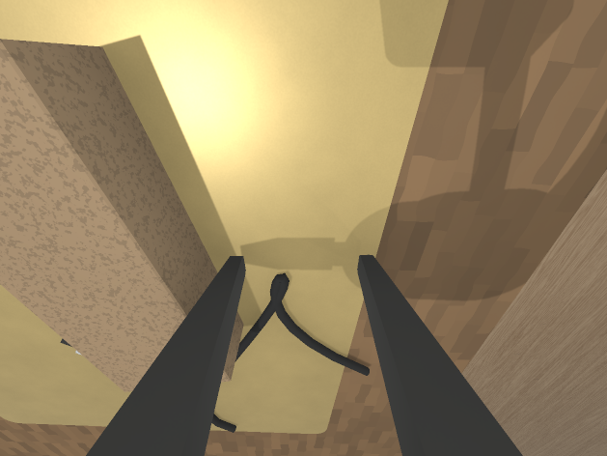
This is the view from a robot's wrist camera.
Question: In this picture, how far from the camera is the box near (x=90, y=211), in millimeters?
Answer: 91

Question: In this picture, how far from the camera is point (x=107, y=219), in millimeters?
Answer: 93

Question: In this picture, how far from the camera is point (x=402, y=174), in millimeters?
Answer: 128

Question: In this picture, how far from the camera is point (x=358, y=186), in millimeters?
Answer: 130

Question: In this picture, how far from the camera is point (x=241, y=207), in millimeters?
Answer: 136

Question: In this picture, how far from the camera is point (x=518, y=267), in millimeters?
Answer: 160

